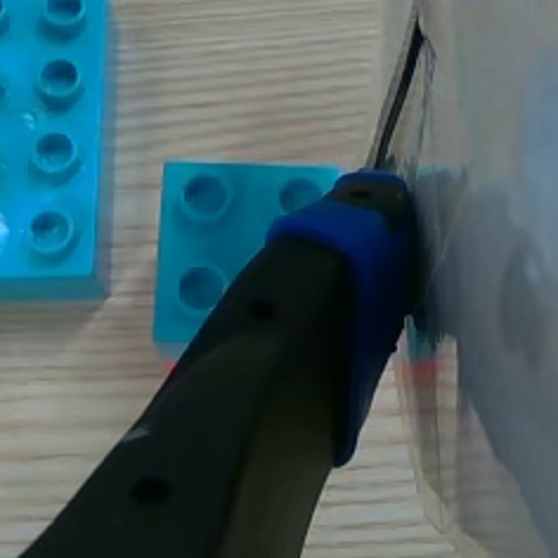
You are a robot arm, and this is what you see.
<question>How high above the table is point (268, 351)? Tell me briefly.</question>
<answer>Measured up from the table, point (268, 351) is at 9.0 centimetres.</answer>
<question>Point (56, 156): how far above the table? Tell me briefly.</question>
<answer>Point (56, 156) is 2.4 centimetres above the table.</answer>
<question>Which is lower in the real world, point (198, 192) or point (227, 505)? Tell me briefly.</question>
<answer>The one that's lower is point (198, 192).</answer>
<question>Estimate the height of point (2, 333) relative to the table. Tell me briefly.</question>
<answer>Measured up from the table, point (2, 333) is at 0.0 centimetres.</answer>
